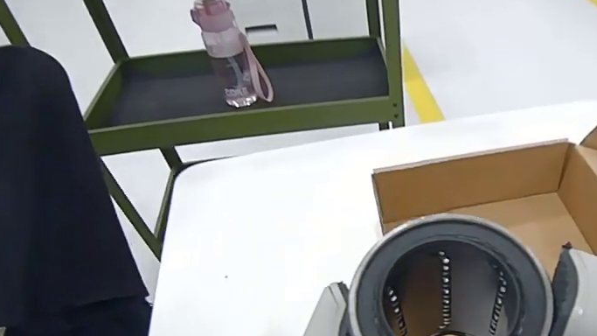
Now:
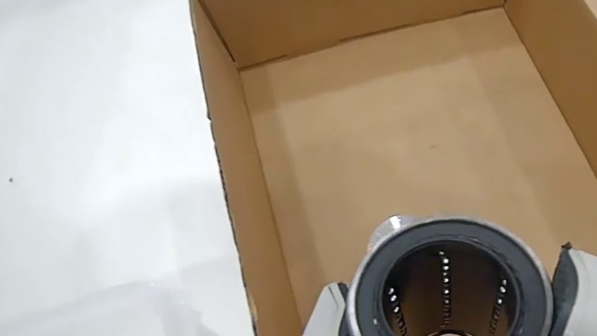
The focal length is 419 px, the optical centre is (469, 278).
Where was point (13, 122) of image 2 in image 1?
[226, 241]
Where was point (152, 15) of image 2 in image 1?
[326, 184]
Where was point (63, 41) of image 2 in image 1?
[264, 194]
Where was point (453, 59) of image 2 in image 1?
[523, 223]
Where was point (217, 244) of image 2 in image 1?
hidden
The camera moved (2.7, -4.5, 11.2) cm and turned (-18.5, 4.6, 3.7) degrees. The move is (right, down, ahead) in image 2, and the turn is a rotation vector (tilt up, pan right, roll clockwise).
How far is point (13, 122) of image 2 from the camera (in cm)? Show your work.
Match in image 1: (226, 241)
Lens distortion: too large to triangulate
Depth by eye ≈ 27.3 cm
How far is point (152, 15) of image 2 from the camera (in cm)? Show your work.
Match in image 1: (326, 184)
Lens distortion: too large to triangulate
Depth by eye ≈ 30.7 cm
